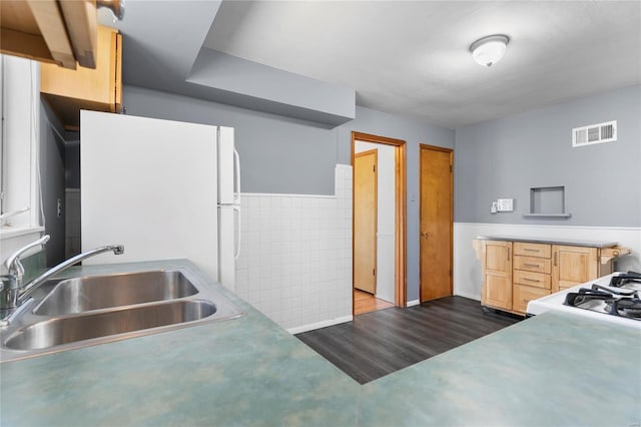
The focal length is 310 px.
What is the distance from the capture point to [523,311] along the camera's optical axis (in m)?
3.30

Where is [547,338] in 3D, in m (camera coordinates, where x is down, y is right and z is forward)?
(0.30, 0.54, 0.74)

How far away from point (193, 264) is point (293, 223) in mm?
1319

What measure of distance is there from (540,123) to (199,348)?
4.32m

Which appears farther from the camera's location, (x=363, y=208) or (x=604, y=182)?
(x=363, y=208)

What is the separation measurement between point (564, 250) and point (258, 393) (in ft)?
11.7

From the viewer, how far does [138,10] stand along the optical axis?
5.05 feet

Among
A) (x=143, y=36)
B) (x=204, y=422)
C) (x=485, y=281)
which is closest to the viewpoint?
(x=204, y=422)

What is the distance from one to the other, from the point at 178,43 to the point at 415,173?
10.1 ft

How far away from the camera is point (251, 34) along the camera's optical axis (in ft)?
7.04

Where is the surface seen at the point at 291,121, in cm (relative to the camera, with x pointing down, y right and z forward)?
(-91, -28, 306)

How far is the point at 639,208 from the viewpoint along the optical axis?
9.55 feet

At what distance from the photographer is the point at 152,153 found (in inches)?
71.6

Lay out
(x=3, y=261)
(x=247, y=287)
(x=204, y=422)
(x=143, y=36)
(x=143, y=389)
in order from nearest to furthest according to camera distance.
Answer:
1. (x=204, y=422)
2. (x=143, y=389)
3. (x=3, y=261)
4. (x=143, y=36)
5. (x=247, y=287)

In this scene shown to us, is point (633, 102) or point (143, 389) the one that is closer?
point (143, 389)

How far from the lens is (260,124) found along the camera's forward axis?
9.49 ft

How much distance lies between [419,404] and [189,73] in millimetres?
2429

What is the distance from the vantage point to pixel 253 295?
282cm

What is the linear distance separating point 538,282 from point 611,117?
180 centimetres

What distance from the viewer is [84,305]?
140 centimetres

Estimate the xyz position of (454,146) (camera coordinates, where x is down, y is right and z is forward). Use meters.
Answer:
(-0.98, 1.96, 4.52)

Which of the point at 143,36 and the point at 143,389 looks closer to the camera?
the point at 143,389

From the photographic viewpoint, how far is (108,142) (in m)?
1.71
